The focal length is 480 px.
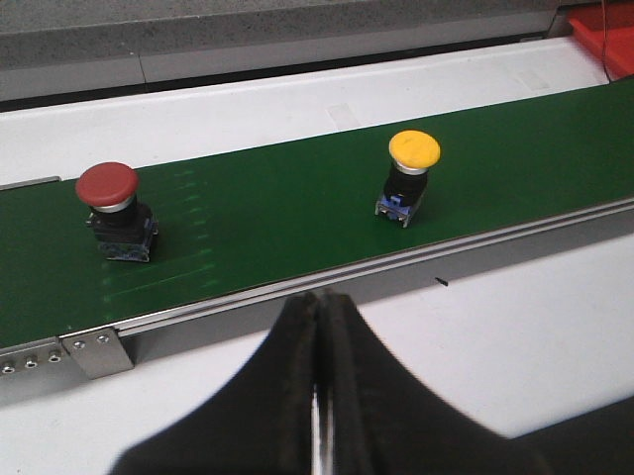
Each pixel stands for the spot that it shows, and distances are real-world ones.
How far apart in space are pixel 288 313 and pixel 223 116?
0.51 meters

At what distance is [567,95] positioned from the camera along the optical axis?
0.53 m

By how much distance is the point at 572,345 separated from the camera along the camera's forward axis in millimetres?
416

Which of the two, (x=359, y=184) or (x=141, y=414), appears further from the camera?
(x=359, y=184)

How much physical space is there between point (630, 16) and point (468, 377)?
655 millimetres

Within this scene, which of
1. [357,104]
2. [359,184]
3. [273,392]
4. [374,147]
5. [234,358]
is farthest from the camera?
[357,104]

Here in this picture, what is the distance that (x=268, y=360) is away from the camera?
3.37 inches

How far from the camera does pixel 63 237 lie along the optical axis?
38.0cm

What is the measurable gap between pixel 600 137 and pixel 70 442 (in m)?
0.53

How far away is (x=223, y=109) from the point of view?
594 mm

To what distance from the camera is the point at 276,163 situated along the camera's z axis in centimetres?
44.3

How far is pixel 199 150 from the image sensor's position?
0.55 meters

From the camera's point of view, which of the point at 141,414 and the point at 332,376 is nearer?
the point at 332,376

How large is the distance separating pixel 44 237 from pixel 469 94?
517 millimetres

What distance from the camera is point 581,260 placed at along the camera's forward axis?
0.48 meters

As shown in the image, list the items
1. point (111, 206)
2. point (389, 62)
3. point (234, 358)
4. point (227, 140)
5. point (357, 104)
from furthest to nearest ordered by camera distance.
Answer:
point (389, 62)
point (357, 104)
point (227, 140)
point (234, 358)
point (111, 206)

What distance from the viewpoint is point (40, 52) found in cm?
52.4

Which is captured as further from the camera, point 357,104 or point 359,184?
point 357,104

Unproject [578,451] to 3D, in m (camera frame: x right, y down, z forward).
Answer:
(0.193, 0.175, 0.362)

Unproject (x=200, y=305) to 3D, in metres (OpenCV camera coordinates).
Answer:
(-0.085, 0.065, 0.352)

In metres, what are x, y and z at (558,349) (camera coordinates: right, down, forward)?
(0.203, 0.114, 0.414)

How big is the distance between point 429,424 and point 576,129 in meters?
0.50

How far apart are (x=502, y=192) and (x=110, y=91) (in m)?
0.47
